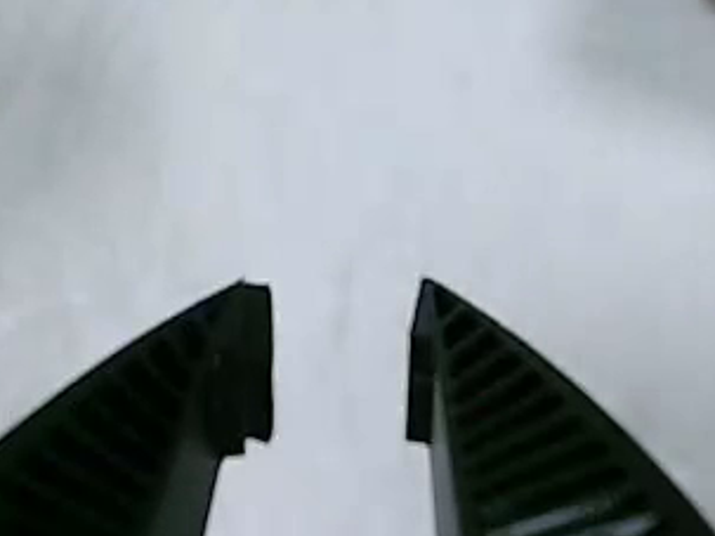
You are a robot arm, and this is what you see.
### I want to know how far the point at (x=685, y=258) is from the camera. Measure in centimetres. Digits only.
21.1

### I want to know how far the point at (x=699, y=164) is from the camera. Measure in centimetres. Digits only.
21.3

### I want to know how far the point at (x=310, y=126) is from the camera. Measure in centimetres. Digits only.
20.3

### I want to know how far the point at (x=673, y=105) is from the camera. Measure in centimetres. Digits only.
21.4

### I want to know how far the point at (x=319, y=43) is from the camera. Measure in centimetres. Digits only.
20.4

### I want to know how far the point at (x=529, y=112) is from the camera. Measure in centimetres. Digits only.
20.9

